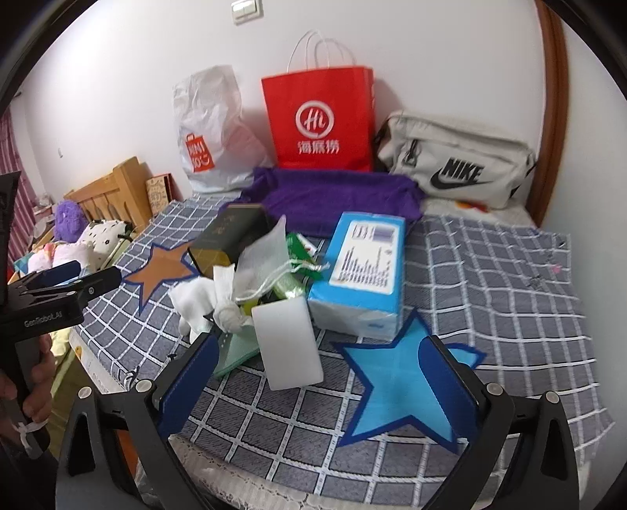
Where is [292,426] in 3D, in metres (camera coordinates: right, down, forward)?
(-0.024, 0.149, 0.189)

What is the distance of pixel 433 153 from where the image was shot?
412mm

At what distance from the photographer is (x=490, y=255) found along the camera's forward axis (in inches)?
12.81

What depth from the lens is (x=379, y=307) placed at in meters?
0.22

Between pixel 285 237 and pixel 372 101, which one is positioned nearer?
pixel 285 237

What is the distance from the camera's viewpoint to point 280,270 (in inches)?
9.15

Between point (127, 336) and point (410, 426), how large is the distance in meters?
0.39

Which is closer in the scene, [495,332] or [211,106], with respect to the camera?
[495,332]

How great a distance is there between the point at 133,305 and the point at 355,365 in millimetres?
363

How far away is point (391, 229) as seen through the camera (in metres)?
0.29

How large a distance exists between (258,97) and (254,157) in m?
0.20

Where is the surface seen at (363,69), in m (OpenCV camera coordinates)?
(0.088, -0.389, 0.351)

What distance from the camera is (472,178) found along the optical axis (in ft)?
1.32

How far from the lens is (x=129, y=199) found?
2.609 ft

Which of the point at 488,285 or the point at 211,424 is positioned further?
the point at 488,285

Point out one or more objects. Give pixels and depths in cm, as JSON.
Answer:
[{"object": "blue star", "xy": [399, 388], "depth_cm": 20.2}, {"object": "white sponge block", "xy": [288, 345], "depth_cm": 20.3}, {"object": "blue tissue pack", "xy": [362, 274], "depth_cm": 24.5}, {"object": "red bag", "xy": [317, 117], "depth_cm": 44.4}, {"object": "purple towel", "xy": [333, 198], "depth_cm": 48.1}]

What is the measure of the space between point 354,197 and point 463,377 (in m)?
0.45

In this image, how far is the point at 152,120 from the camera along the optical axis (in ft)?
2.09
